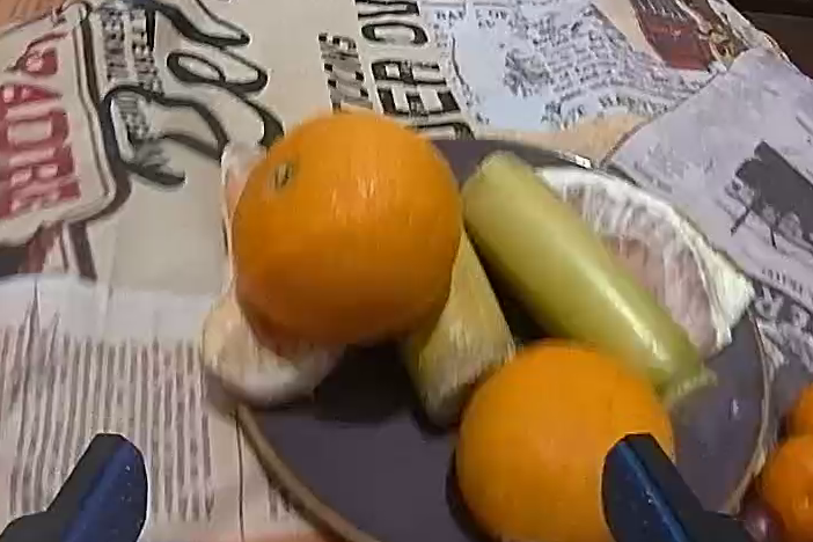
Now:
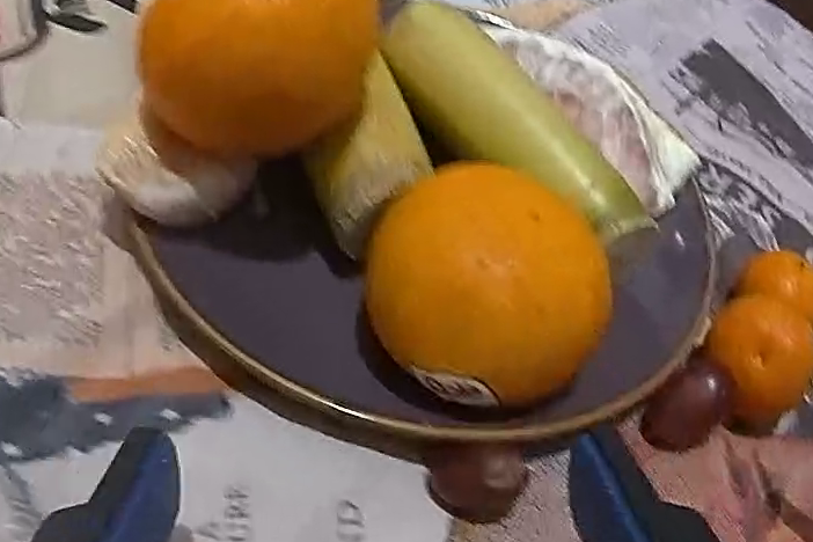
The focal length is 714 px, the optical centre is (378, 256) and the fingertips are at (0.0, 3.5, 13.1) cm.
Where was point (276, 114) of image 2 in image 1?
[369, 314]
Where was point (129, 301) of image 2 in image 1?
[237, 473]
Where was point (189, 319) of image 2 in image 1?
[295, 490]
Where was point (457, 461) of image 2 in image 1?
out of view
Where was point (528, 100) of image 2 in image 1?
[598, 260]
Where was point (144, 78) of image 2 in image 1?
[236, 263]
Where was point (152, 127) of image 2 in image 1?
[249, 314]
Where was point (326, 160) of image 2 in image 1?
[414, 340]
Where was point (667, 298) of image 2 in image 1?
[724, 449]
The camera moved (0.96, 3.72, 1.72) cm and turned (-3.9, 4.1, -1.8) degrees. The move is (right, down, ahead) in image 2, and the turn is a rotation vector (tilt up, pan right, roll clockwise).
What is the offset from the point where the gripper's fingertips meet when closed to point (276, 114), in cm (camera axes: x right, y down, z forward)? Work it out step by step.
In image 1: (369, 314)
Lens distortion: small
Without the rotation = (369, 314) rotated by (3.9, -4.1, 1.8) degrees = (317, 264)
Parallax in y = 264 - 114 = 150 px
Pixels from centre = 264 - 256 = 8 px
Depth = (focal length × move down - pixels from centre × move ahead) / parallax = (714 × 3.72 - 8 × 1.72) / 150 = (2656.08 - 13.76) / 150 = 2642.32 / 150 = 17.6 cm
Right of the camera = (x - centre x) × depth / focal length = (276 - 378) × 17.6 / 714 = -2.5 cm
Down from the camera = (y - centre y) × depth / focal length = (114 - 256) × 17.6 / 714 = -3.5 cm
Offset = (right, down, depth) - fingertips = (-2.5, -3.5, 17.6) - (0.0, 3.5, 13.1) = (-2.5, -7.0, 4.5) cm
Would the fingertips close on that exact spot? no
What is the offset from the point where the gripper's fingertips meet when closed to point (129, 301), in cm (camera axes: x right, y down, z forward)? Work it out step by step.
In image 1: (237, 473)
Lens distortion: too large to triangulate
Depth by eye ≈ 18.5 cm
Right of the camera ≈ -6.8 cm
Down from the camera ≈ 1.2 cm
Offset = (right, down, depth) - fingertips = (-6.8, 1.2, 18.5) - (0.0, 3.5, 13.1) = (-6.8, -2.3, 5.4) cm
Would the fingertips close on that exact spot? no
